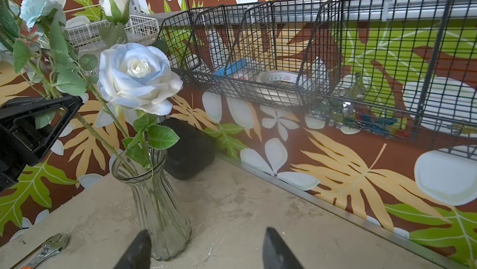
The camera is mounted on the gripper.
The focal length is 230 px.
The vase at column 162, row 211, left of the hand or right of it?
That's left.
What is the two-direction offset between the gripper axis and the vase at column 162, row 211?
Go 8.1 cm to the left and 25.4 cm down.
